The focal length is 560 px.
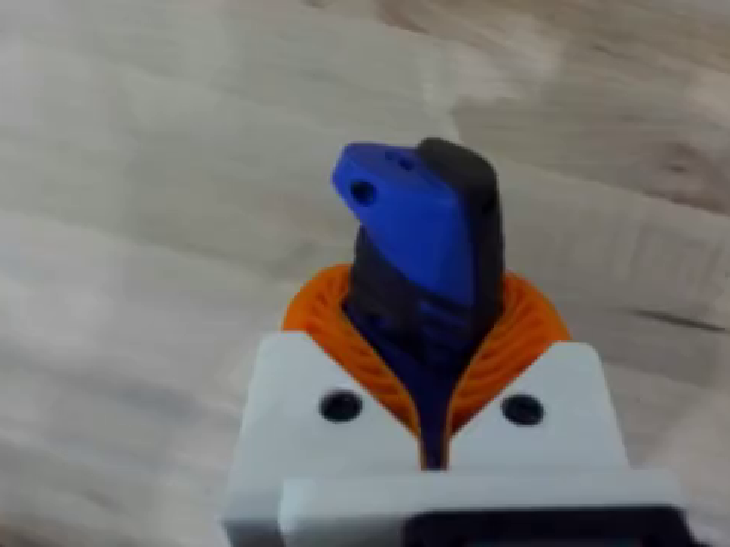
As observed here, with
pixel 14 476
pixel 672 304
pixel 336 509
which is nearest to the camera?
pixel 336 509

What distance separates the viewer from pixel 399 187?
16.1cm

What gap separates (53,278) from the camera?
33.8cm

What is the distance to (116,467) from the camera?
379 mm

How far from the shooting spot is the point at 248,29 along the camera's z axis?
265mm

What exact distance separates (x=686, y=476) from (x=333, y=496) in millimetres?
290

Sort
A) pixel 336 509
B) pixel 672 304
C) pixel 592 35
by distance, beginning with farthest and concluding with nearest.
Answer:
pixel 672 304 → pixel 592 35 → pixel 336 509

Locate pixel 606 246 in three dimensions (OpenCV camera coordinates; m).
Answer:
(0.122, -0.013, 0.271)

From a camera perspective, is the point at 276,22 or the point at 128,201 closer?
the point at 276,22

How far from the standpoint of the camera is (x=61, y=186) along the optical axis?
31.5 cm

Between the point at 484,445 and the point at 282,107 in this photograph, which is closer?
the point at 484,445

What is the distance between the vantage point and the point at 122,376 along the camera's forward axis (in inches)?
13.92

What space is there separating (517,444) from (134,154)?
0.257m

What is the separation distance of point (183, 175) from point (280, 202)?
2.08 inches

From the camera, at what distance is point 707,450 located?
0.298 meters

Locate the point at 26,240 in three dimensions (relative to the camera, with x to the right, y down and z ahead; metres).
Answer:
(-0.190, -0.019, 0.332)

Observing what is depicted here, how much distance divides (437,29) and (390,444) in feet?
0.649

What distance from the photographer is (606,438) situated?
0.116 metres

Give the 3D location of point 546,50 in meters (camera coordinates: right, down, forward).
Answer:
(0.082, -0.101, 0.243)

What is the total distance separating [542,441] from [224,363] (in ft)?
0.822

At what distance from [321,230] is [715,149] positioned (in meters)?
0.195

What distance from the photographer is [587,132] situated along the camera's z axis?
0.253 m

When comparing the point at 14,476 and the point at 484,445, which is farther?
the point at 14,476
